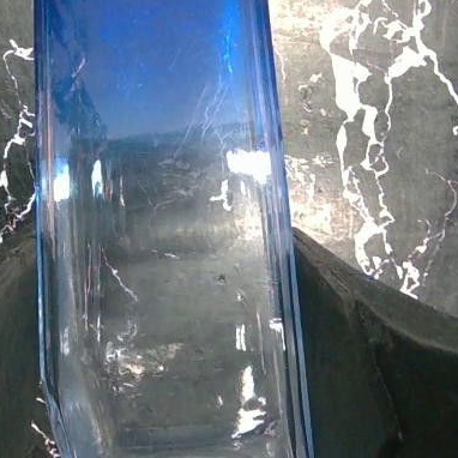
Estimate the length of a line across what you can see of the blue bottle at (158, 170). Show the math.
True size ≈ 5.9 cm
Edge pixels: (38, 175), (283, 166)
Size in the image = sqrt((283 - 38)^2 + (175 - 166)^2) = 245 px
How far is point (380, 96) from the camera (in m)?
0.248
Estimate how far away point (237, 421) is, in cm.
11.3
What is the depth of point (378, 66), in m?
0.246
